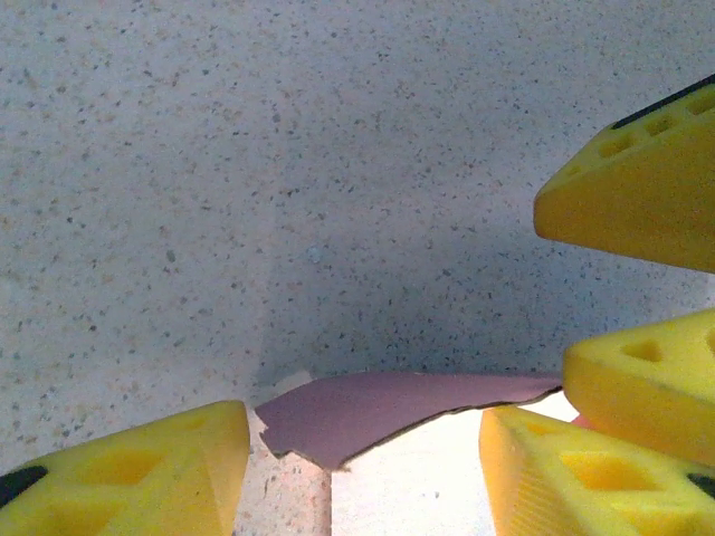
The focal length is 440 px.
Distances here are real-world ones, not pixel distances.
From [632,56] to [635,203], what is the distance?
0.892 feet

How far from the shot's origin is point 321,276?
0.686 ft

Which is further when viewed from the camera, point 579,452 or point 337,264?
point 337,264

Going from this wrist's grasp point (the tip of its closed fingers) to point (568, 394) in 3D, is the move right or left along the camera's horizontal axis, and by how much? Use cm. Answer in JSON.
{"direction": "right", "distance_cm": 4.1}

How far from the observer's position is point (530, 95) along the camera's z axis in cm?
27.9

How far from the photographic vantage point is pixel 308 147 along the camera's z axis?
219 mm

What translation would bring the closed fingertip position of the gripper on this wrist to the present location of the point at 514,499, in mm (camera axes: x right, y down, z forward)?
(26, 6, -19)

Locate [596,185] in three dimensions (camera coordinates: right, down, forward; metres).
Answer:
(0.069, -0.024, 0.125)

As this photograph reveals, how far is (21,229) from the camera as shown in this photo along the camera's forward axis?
0.171m

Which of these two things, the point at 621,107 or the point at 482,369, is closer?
the point at 482,369

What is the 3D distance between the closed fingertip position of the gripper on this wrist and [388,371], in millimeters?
115

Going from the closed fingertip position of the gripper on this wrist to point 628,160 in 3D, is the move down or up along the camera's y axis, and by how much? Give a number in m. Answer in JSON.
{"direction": "up", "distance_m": 0.064}

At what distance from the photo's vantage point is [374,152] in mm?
232

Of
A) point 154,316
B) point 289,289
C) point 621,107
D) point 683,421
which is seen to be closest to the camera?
point 683,421

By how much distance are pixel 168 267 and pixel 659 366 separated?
0.176 meters

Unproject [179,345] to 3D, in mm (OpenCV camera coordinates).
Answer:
(-75, 33, 182)

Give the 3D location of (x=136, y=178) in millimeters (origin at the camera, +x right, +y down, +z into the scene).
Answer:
(-96, -39, 189)

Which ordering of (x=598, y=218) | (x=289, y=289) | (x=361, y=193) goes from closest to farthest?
(x=598, y=218)
(x=289, y=289)
(x=361, y=193)

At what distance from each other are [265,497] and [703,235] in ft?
0.610

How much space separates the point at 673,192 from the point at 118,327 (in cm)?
20.0

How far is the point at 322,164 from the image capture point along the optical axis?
0.220 m

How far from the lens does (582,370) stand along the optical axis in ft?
0.265

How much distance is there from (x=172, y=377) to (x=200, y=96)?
129 mm

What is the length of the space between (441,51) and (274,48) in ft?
0.335

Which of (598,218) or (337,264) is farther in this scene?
(337,264)

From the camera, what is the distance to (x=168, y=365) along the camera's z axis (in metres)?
0.180

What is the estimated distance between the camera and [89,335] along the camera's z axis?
17.2cm
